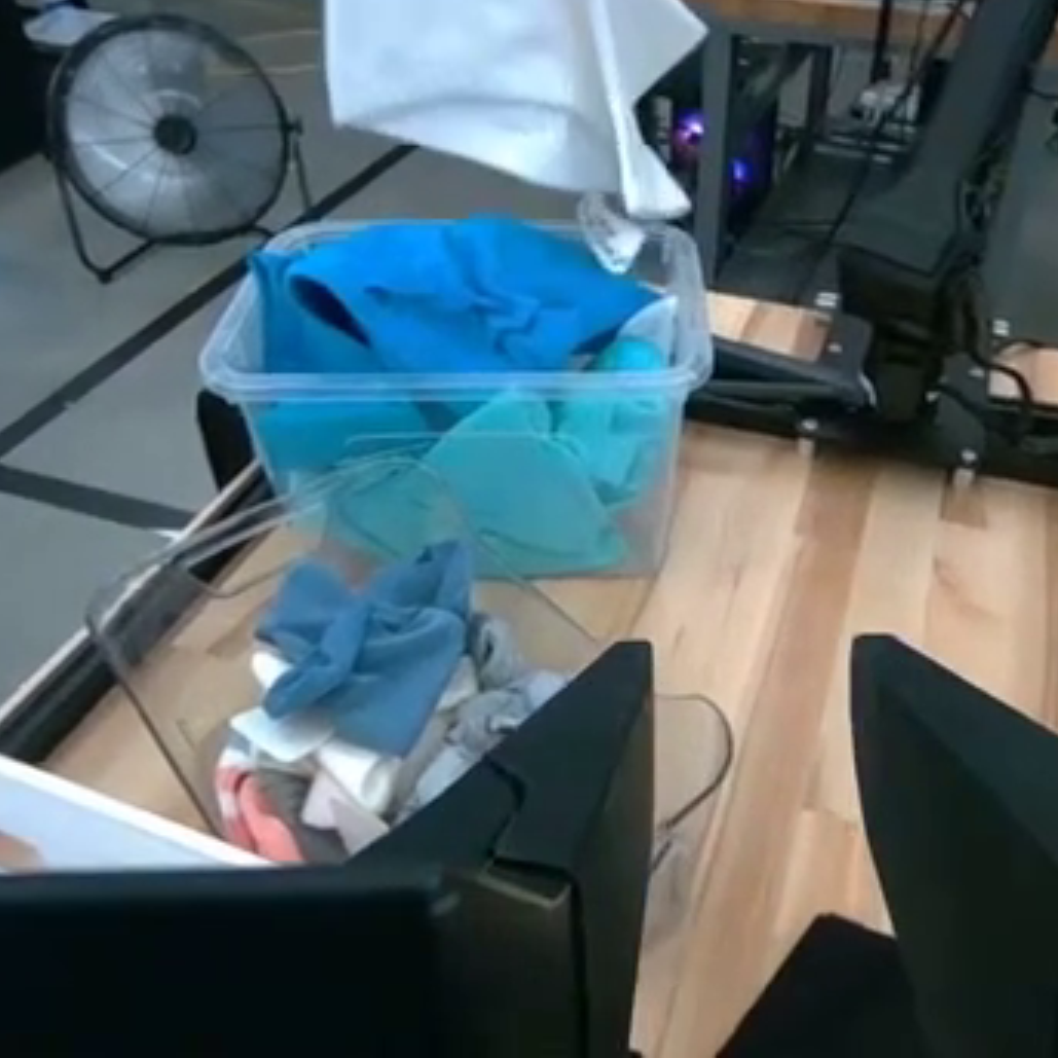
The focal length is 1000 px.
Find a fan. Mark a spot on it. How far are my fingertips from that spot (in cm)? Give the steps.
Where the fingertips would meet: pixel (765, 687), depth: about 11.0 cm
Fan: pixel (177, 134), depth: about 239.5 cm
Forward = object depth - fingertip depth = 239.5 - 11.0 = 228.5 cm
Right of the fingertips: about -120.8 cm
Down from the fingertips: about -93.3 cm
Total distance = sqrt(forward^2 + right^2 + down^2) = sqrt(228.5^2 + (-120.8)^2 + (-93.3)^2) = 274.8 cm
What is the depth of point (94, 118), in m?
2.322
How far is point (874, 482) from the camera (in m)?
0.677
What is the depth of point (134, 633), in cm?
52.6
